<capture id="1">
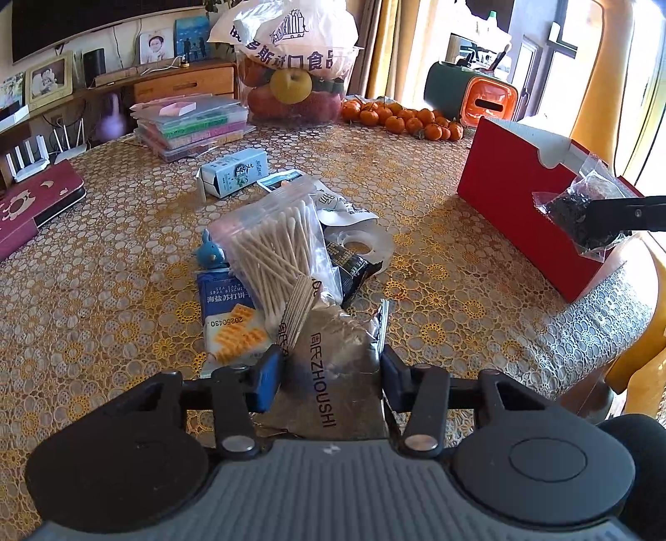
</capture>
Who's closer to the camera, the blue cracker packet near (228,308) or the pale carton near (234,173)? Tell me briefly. The blue cracker packet.
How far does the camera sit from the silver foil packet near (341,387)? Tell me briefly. About 124 mm from the camera.
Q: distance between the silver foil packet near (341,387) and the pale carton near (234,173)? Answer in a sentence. That's roughly 254 mm.
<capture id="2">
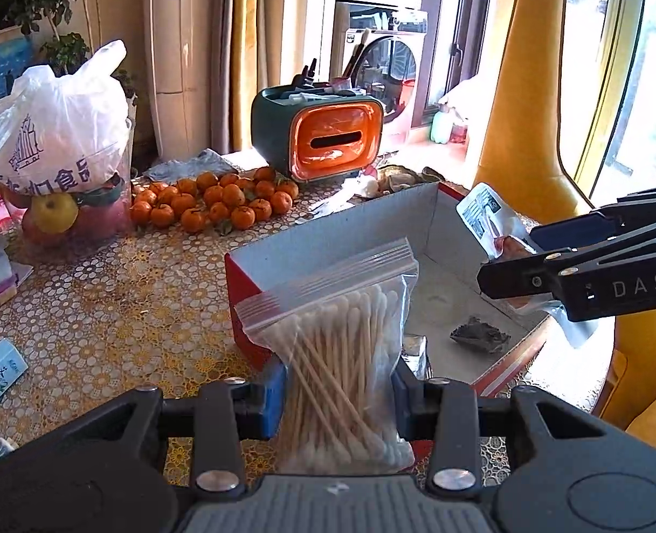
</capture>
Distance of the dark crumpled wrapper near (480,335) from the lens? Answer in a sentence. That's 392 mm.
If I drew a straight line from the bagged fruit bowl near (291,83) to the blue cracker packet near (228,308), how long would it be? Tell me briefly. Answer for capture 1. About 397 mm.
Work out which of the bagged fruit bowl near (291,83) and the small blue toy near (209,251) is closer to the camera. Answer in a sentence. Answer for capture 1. The small blue toy is nearer.
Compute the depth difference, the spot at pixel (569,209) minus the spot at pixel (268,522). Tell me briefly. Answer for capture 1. Something like 115 mm.
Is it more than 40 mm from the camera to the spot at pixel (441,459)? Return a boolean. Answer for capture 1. True
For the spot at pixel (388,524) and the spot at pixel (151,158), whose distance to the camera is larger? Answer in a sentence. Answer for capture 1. The spot at pixel (151,158), it's more distant.
